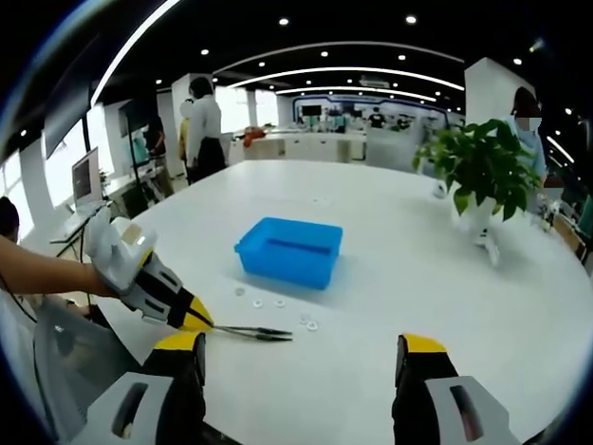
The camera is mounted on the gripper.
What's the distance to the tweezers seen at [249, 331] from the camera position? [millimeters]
approx. 242 millimeters
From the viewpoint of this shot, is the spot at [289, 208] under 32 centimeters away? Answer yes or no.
no
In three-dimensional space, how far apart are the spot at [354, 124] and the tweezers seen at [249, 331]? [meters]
approx. 5.152 meters
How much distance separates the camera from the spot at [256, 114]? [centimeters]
approx. 491.5 centimeters
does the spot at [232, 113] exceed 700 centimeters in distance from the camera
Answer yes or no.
no
